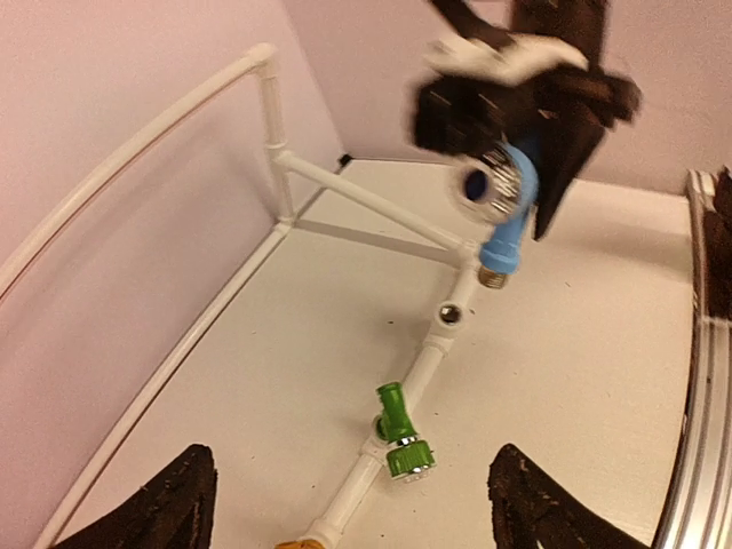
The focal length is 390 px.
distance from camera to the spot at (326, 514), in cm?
around 36 centimeters
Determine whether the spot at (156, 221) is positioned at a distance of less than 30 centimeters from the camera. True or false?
false
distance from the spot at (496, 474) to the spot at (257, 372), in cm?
around 50 centimeters
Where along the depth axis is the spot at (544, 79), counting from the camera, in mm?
around 157 millimeters
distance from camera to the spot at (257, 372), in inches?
around 22 inches
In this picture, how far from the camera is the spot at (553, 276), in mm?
around 489 millimeters
